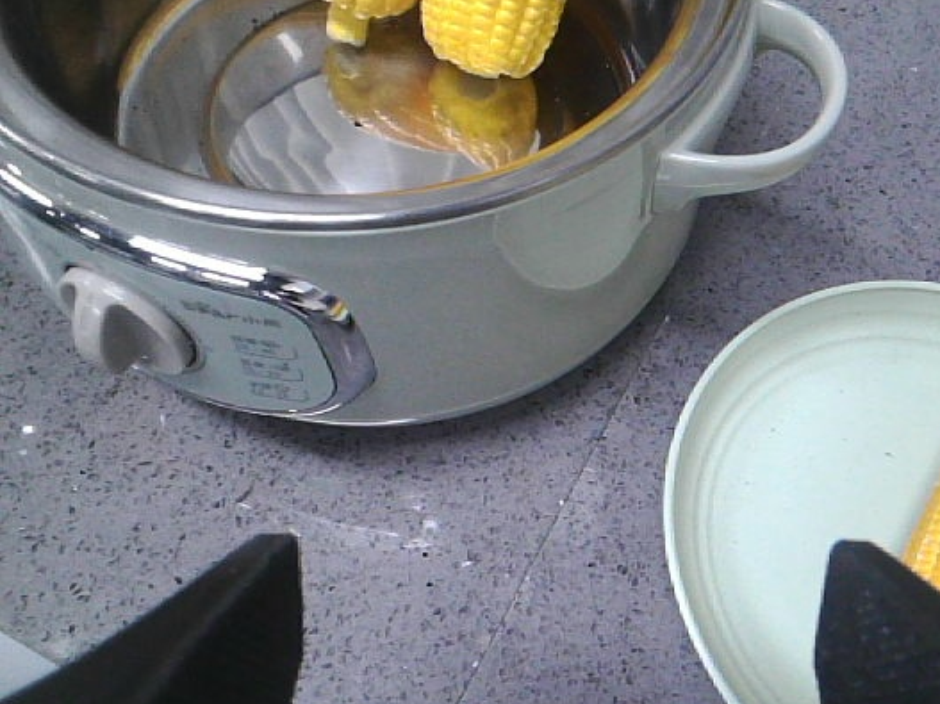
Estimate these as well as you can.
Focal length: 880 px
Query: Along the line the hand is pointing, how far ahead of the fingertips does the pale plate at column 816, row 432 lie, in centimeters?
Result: Approx. 20.3 centimeters.
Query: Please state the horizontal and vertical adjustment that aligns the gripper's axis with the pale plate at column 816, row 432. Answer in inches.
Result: It's 3.7 inches to the right and 2.6 inches down in the gripper's frame.
